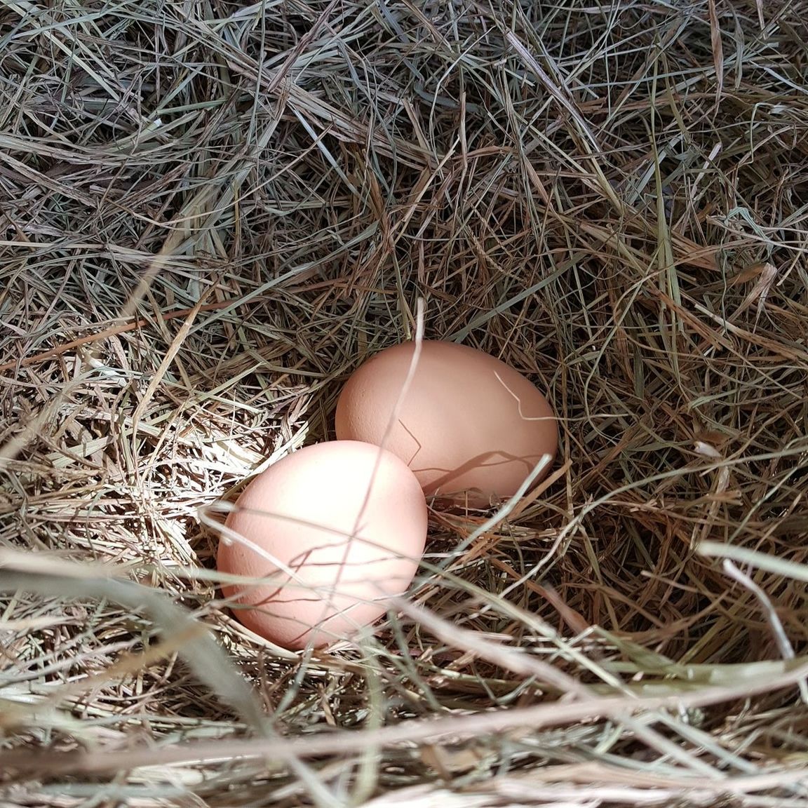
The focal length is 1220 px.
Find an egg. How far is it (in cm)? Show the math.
Pixel: (451, 419)
Opposite edges: (346, 384), (554, 455)
Size in pixels = √((554 − 346)² + (455 − 384)²) = 220 px
Physical size ≈ 5.5 cm
Depth = focal length × physical size ÷ size in pixels = 1220 × 5.5 ÷ 220 = 30.5 cm
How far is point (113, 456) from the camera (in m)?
0.324
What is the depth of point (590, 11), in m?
0.347
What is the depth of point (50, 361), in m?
0.330
